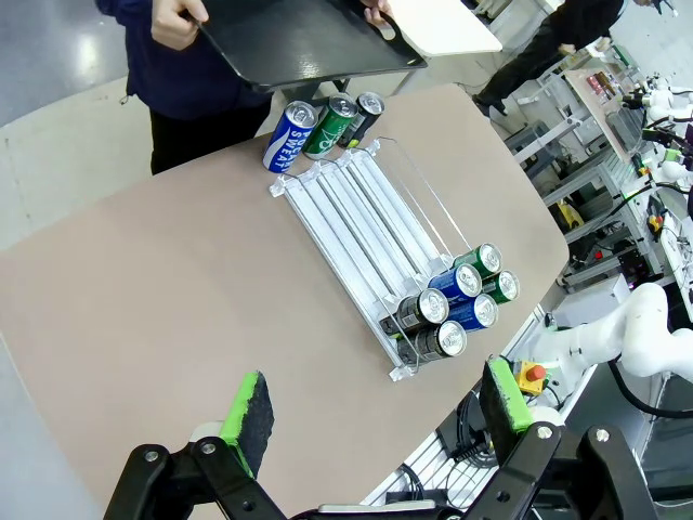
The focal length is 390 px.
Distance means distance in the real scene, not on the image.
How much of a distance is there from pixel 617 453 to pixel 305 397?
0.51 meters

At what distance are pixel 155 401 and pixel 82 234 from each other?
258mm

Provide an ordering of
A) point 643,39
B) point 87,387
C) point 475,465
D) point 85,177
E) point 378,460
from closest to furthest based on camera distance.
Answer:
point 87,387, point 378,460, point 475,465, point 85,177, point 643,39

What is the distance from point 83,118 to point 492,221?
66.09 inches

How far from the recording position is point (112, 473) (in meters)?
0.40

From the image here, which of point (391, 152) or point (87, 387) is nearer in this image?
point (87, 387)

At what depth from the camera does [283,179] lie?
2.051 ft

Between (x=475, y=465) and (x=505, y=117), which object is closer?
(x=475, y=465)

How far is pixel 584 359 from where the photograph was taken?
831 millimetres

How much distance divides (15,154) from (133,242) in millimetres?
1361

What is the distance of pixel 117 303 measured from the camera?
474 mm

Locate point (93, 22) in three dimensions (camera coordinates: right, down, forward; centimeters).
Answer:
(-138.5, -133.3, 153.8)

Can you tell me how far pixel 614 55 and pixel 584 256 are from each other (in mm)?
2225

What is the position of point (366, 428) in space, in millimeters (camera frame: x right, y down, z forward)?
(32, 252, 572)

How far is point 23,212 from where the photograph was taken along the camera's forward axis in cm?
115.9

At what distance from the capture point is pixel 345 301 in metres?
0.63

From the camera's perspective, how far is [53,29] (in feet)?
4.63

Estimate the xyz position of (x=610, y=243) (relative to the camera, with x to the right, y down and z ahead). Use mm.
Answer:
(1845, -153, 2312)

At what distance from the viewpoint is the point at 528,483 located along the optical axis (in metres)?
0.07

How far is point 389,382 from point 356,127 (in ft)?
1.45

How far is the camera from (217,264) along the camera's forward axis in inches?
21.89

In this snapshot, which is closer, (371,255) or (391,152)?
(371,255)

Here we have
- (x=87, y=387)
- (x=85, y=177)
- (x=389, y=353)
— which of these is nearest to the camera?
(x=87, y=387)
